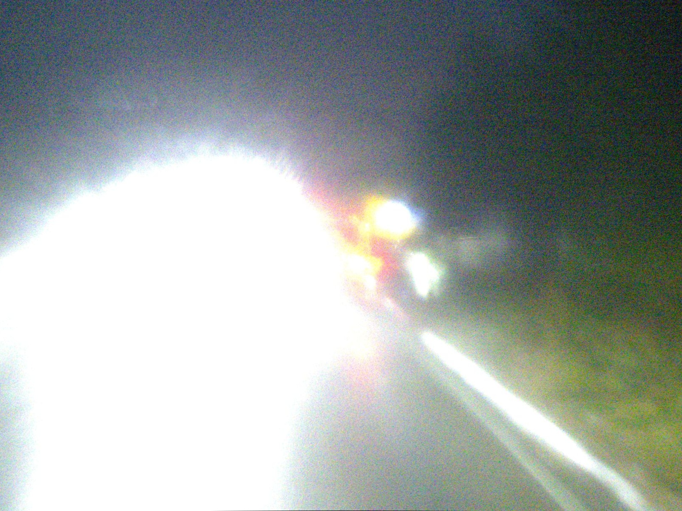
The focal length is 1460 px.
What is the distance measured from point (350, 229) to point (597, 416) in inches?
657

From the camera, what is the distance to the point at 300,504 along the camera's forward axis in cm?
789

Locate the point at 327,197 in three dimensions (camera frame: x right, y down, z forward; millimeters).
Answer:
(-243, -1041, 26476)

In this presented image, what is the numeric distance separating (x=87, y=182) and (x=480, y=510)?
234 feet

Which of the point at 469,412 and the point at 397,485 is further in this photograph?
the point at 469,412

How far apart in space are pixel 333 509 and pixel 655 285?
1693cm

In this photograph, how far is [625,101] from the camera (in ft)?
72.2

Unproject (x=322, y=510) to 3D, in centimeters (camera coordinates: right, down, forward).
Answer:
(-10, 134, 774)

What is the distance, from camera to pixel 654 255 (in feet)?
77.6

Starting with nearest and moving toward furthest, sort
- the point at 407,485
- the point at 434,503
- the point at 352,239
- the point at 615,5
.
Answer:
the point at 434,503 < the point at 407,485 < the point at 615,5 < the point at 352,239

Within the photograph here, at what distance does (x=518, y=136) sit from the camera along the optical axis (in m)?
30.2

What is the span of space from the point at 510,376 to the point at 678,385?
2.93 metres

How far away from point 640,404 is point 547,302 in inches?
431

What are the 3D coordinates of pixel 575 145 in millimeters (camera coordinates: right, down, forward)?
(4827, -2242, 30108)

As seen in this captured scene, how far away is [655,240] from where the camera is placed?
23.6 meters

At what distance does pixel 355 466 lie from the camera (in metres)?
9.29

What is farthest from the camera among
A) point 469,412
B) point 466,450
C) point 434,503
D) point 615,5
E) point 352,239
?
point 352,239

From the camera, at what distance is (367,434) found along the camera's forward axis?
1059 cm

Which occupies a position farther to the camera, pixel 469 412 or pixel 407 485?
pixel 469 412

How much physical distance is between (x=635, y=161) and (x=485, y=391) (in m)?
11.5

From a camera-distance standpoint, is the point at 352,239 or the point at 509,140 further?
the point at 509,140

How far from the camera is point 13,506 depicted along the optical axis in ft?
25.5

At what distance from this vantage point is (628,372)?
11581 millimetres
